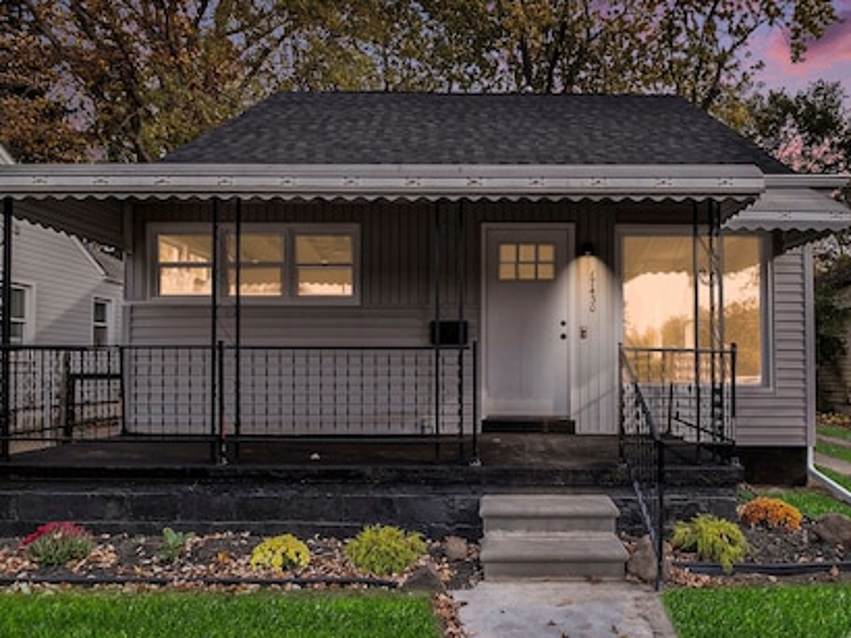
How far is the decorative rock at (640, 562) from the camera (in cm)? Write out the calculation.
Opposite edges: (645, 534), (645, 583)
Actual span ≈ 32.3 cm
Span in the image = 583 − 534 = 49 px
Focal length ≈ 770 px
Distance from the camera = focal length × actual span ÷ span in the image = 770 × 32.3 ÷ 49 = 507.6 cm
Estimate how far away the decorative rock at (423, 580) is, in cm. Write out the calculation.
Opposite edges: (401, 584), (444, 584)
Actual span ≈ 27.6 cm
Span in the image = 444 − 401 = 43 px
Distance from the camera = focal length × actual span ÷ span in the image = 770 × 27.6 ÷ 43 = 494.2 cm
